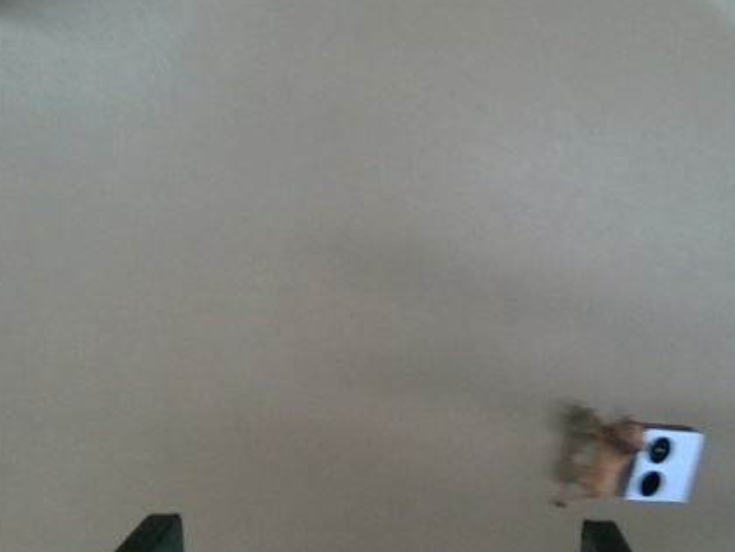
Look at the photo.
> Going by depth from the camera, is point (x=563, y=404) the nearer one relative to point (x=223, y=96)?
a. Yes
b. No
b
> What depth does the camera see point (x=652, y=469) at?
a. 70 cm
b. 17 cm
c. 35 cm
a
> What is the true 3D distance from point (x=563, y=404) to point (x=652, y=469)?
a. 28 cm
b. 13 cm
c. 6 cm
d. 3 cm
b
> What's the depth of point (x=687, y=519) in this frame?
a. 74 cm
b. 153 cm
a
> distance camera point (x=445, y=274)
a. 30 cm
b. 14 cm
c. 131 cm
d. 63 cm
d
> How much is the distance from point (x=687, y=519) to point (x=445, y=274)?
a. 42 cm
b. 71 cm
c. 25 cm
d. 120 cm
a
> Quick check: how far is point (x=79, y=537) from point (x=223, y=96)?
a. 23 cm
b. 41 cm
b
